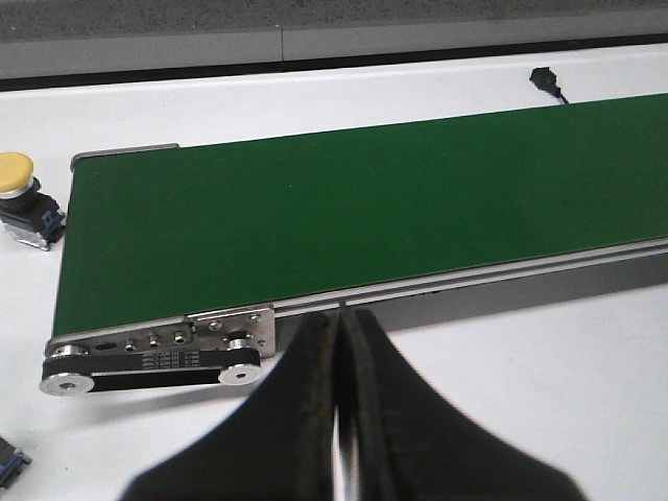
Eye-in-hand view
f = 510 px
Which one is less deep in the scene, the spot at (599,49) or the spot at (106,124)? Format: JSON
Answer: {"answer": "spot at (106,124)"}
What is the true 3D distance from the spot at (412,378) to the spot at (106,124)? Use mm. No need to be exact. Format: JSON
Answer: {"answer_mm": 508}
Compute the depth of the spot at (125,270) in camera coordinates. Use mm. No need to be exact. Format: JSON
Answer: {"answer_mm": 330}
Tell me if the spot at (14,294) is farther away than the spot at (412,378). Format: JSON
Answer: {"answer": true}
Is the distance from the camera to the spot at (251,371) smaller than the distance from the camera to the spot at (295,428)? Format: JSON
Answer: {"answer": false}
